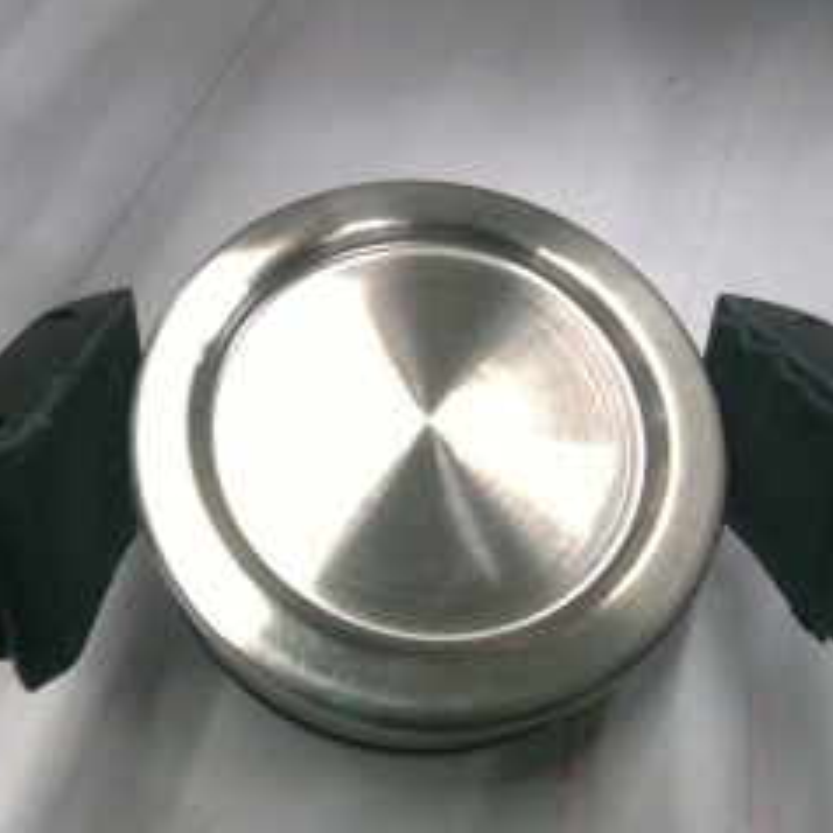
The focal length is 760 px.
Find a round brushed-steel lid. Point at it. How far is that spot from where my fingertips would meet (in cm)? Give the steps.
Where the fingertips would meet: pixel (408, 380), depth ≈ 10.8 cm
Round brushed-steel lid: pixel (428, 453), depth ≈ 8.4 cm
Forward = object depth − fingertip depth = 8.4 − 10.8 = -2.4 cm
Right of the fingertips ≈ 0.1 cm
Down from the fingertips ≈ 0.9 cm
Distance = √(forward² + right² + down²) = √((-2.4)² + 0.1² + 0.9²) = 2.6 cm
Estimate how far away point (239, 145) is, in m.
0.13
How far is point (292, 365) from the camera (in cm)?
8.8
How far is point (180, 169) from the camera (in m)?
0.13
